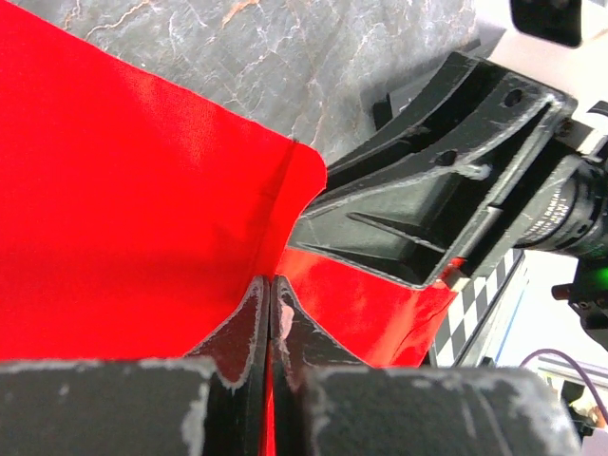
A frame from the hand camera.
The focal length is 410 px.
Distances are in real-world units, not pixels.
[request] Now find how far the spot at (485, 364) is from the spot at (495, 348).
[reply] 5.7 centimetres
[request] Along the viewing direction, how far away is the spot at (123, 174)?
[reply] 15.4 centimetres
[request] Work out how far the spot at (204, 89) is from the camera's viewpoint.
[reply] 21.0 centimetres
[request] how about the spot at (495, 348), is it farther than 30 centimetres from the camera
Write 1 for yes and 0 for no.
[reply] 1
[request] Depth estimate for the spot at (543, 123), please.
[reply] 16.4 centimetres
[request] The spot at (359, 139) and the spot at (112, 268): which of them is farther from the lens?
[reply] The spot at (359, 139)
[request] Estimate the real-world distance between the spot at (543, 123) and the spot at (123, 174).
[reply] 16.4 centimetres
[request] From this vantage point, how far off is the spot at (485, 364)?
[reply] 57.9 centimetres
